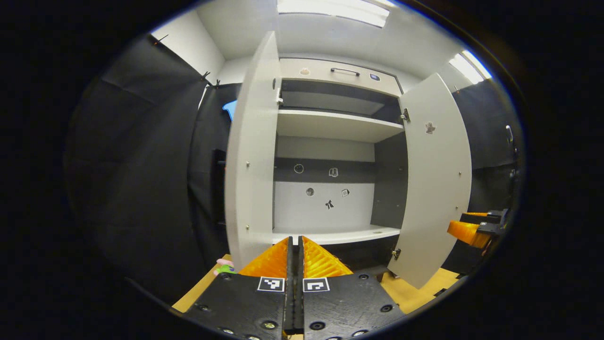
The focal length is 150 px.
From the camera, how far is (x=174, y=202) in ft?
1.840

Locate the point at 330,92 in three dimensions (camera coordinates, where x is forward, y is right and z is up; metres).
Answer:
(0.454, 0.104, 0.320)

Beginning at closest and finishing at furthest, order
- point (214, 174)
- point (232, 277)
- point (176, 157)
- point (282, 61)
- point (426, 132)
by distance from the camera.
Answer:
point (232, 277), point (426, 132), point (282, 61), point (176, 157), point (214, 174)

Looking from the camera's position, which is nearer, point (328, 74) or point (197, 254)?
point (328, 74)

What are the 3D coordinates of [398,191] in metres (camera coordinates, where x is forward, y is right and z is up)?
(0.474, 0.363, -0.079)

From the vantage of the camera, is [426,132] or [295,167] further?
[295,167]

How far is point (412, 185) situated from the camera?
1.273ft

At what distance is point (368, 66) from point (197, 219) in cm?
123.1

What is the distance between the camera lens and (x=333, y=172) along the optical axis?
24.95 inches

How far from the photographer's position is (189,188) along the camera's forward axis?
710 mm

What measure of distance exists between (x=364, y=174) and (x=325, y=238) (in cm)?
38.4

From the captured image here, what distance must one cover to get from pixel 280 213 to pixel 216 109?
81.2 cm

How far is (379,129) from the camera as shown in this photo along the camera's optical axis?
0.443 metres

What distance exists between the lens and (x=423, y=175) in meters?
0.341

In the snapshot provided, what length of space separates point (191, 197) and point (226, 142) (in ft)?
1.402

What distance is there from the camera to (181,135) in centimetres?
60.4

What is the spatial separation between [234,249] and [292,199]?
47.5 cm

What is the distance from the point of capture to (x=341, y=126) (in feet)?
1.514

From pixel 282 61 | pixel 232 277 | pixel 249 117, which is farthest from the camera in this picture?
pixel 282 61

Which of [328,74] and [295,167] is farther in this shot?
[295,167]

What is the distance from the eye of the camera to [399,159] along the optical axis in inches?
18.54

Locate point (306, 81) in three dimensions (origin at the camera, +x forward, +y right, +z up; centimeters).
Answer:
(39.8, 1.8, 32.7)

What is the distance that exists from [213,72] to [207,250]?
1.476m
